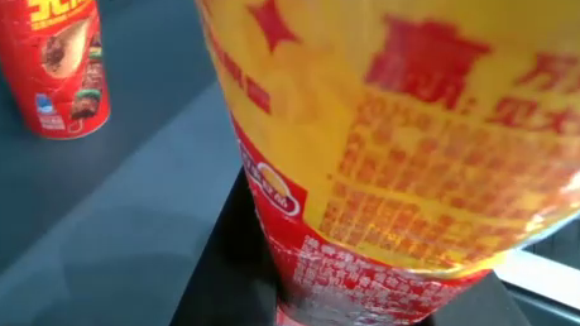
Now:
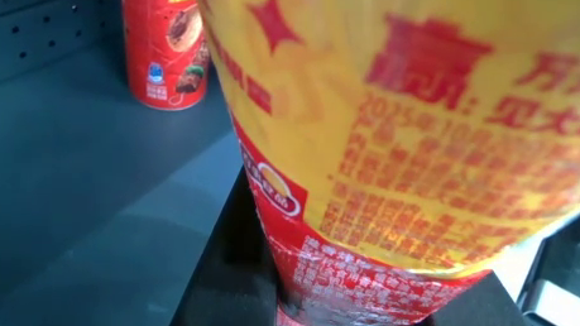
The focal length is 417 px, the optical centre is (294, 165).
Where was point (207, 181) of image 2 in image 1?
[124, 204]
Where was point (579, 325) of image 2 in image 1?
[521, 275]
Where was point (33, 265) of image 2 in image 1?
out of view
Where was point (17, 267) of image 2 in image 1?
out of view
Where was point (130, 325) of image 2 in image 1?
out of view
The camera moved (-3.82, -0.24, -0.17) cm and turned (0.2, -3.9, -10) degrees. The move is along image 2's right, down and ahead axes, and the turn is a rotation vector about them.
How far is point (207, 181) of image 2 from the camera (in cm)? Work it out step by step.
Match in image 1: (124, 204)
Lens distortion: small
With the camera's turn undone = (124, 204) rotated by (-0.2, 3.9, 10) degrees = (152, 178)
Shift in x = 152 - 207 = -55 px
Pixels from centre = 152 - 294 = -142 px
Depth = (focal length · move right - pixels from centre · move ahead) / shift = (417 · (-3.82) - (-142) · (-0.17)) / (-55) = (-1592.94 - 24.14) / (-55) = -1617.08 / (-55) = 29.4 cm
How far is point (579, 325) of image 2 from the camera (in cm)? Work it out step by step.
Match in image 1: (521, 275)
Lens distortion: small
With the camera's turn undone = (521, 275) rotated by (-0.2, 3.9, 10) degrees = (535, 323)
Shift in x = 535 - 579 = -44 px
Pixels from centre = 535 - 294 = 241 px
Depth = (focal length · move right - pixels from centre · move ahead) / shift = (417 · (-3.82) - 241 · (-0.17)) / (-44) = (-1592.94 - (-40.97)) / (-44) = -1551.97 / (-44) = 35.3 cm
